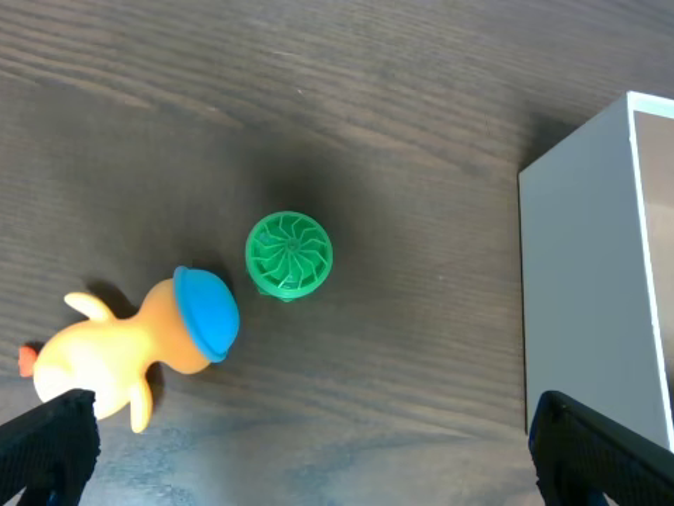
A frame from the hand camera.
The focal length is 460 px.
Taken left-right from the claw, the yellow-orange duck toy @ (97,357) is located 100 mm to the left.
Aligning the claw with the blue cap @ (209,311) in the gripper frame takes 49 mm to the left and 57 mm down.
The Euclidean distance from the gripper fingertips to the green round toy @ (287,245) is 176 mm.
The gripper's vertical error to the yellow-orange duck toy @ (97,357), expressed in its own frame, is 68 mm down.
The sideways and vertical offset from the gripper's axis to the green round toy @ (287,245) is 11 mm to the left and 41 mm down.
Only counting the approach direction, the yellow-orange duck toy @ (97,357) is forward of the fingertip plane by 102 mm.
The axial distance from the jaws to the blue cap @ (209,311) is 126 mm.
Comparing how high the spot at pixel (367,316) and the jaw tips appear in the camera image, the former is higher.
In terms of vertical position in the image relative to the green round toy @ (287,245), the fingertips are further down.
